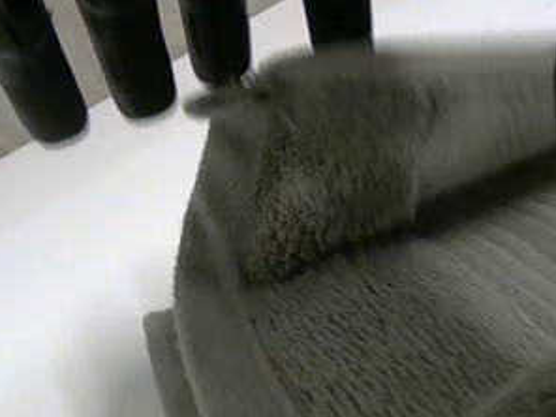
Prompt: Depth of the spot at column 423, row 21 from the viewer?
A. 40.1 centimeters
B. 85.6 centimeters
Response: A

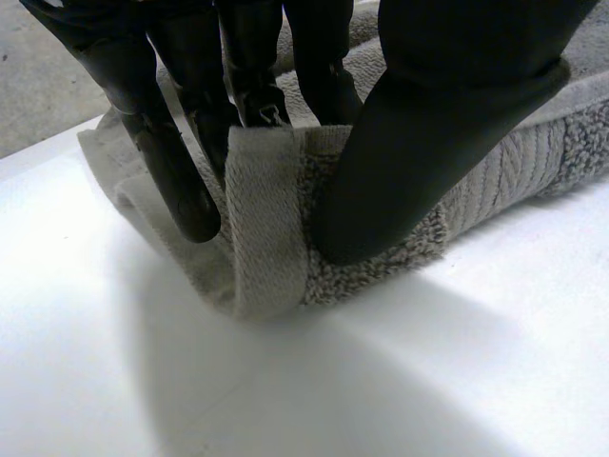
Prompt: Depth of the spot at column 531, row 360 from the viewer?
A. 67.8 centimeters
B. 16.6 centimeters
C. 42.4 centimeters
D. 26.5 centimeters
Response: B

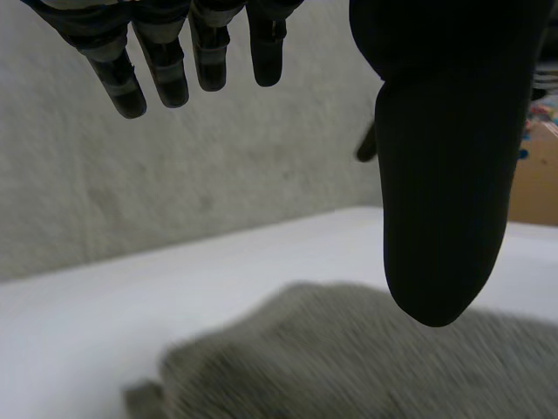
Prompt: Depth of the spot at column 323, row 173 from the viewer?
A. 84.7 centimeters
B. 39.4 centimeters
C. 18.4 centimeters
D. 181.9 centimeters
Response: A

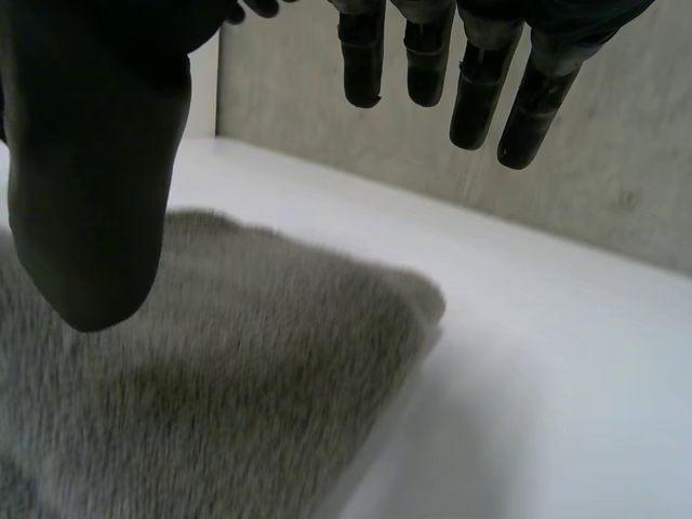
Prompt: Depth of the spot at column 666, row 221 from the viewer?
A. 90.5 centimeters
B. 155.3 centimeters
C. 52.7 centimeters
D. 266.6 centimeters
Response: C

